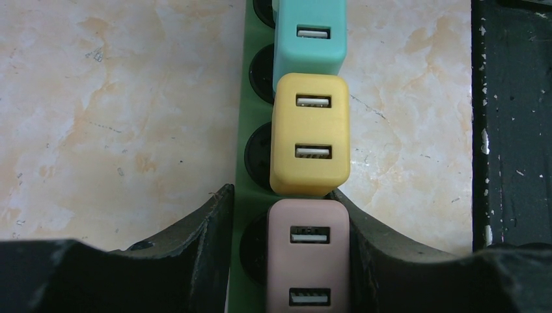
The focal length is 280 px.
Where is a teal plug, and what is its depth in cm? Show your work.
Location: (311, 19)
Edge pixels: (275, 45), (346, 45)
Size in pixels = 346 - 275 = 71 px
Physical size ≈ 2.6 cm
Depth = focal length × physical size / size in pixels = 280 × 2.6 / 71 = 10.3 cm
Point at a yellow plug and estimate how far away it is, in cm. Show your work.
Location: (311, 133)
Edge pixels: (271, 133), (349, 136)
Size in pixels = √((349 - 271)² + (136 - 133)²) = 78 px
Physical size ≈ 2.6 cm
Depth = focal length × physical size / size in pixels = 280 × 2.6 / 78 = 9.3 cm
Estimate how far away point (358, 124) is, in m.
0.190
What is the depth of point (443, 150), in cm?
18.8
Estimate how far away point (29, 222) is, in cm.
15.9
